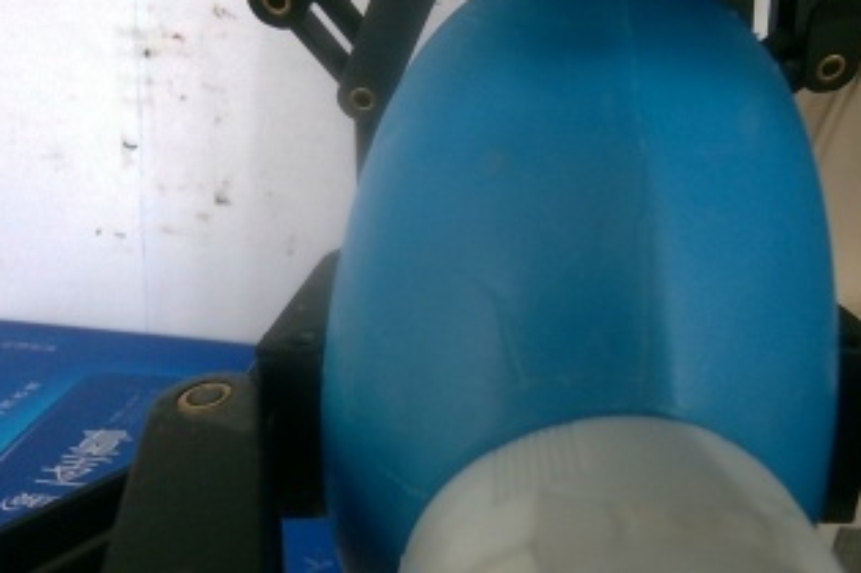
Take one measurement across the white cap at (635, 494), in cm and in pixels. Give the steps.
Physical size ≈ 3.2 cm
Opposite edges: (437, 494), (788, 494)
Size in the image = 788 − 437 = 351 px
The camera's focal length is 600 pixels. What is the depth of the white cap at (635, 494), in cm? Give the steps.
Distance = focal length × physical size ÷ size in the image = 600 × 3.2 ÷ 351 = 5.5 cm
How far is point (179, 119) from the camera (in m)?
0.292
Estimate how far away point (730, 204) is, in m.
0.067
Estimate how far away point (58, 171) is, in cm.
29.8
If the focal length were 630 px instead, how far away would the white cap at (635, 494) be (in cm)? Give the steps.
Distance = focal length × physical size ÷ size in the image = 630 × 3.2 ÷ 351 = 5.7 cm
